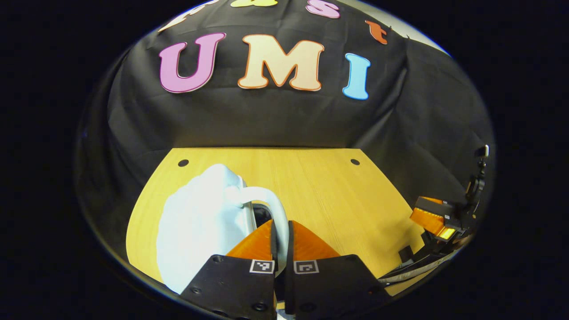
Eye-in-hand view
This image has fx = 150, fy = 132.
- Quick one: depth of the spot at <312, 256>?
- about 7.5 cm
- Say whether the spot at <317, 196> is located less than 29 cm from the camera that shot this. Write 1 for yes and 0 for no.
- 0
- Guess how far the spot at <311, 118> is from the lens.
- about 61.1 cm
